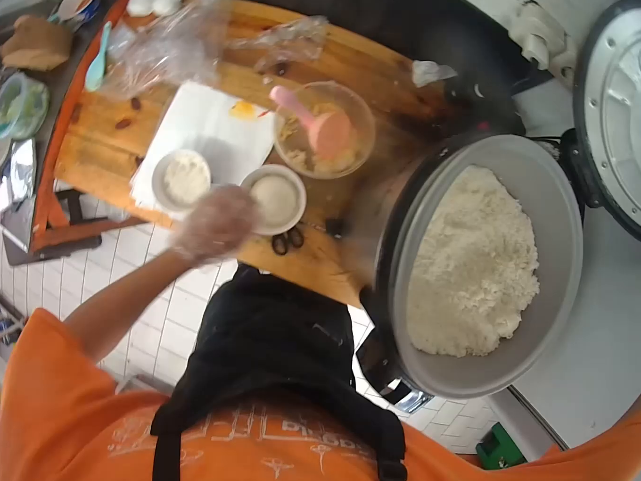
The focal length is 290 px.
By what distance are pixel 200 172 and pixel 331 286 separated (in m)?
0.364

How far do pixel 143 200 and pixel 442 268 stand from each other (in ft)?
2.056

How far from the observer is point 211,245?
39.2 centimetres

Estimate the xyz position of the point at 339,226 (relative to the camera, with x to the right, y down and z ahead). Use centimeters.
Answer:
(3.8, -2.7, 58.7)

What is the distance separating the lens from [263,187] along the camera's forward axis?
53.9 cm

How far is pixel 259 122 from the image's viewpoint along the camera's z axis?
1.846 ft

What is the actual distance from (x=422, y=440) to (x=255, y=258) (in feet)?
1.544

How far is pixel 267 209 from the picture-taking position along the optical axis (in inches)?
20.88

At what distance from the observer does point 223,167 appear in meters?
0.575

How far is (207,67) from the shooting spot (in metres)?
0.502

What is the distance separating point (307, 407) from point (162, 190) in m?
0.491

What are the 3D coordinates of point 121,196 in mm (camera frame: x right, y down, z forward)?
(-448, -107, 544)

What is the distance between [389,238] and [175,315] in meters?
1.303

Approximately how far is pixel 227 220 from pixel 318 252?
0.857 ft

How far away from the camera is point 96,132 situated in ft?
1.706

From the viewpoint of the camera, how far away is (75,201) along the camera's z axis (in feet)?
3.441

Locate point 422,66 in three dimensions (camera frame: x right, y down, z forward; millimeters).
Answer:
(232, -379, 525)

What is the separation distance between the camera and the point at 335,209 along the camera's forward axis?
1.992ft
